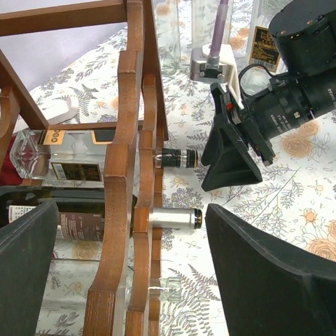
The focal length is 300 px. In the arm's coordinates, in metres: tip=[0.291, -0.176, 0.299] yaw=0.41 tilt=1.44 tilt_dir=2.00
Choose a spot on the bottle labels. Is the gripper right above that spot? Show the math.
Bottle labels: pixel (76, 171)
Spot straight below the gripper: (173, 303)
Gap right in the picture ≈ -0.130 m
Gap up in the picture ≈ 0.178 m
Picture right, in the arm's axes = (cos(yaw), sin(yaw)) = (cos(0.41), sin(0.41)) = (0.917, 0.399)
Picture up, in the arm's axes = (-sin(yaw), cos(yaw)) = (-0.399, 0.917)
Move = gap right × picture right + gap up × picture up = -0.130 × (0.917, 0.399) + 0.178 × (-0.399, 0.917) = (-0.190, 0.111) m
New position = tip + move = (0.291, -0.176) + (-0.190, 0.111) = (0.101, -0.065) m
Length of the move = √((-0.190)² + 0.111²) = 0.220 m
Lined up (within 0.02 m)? 0.220 ≥ 0.02, so no
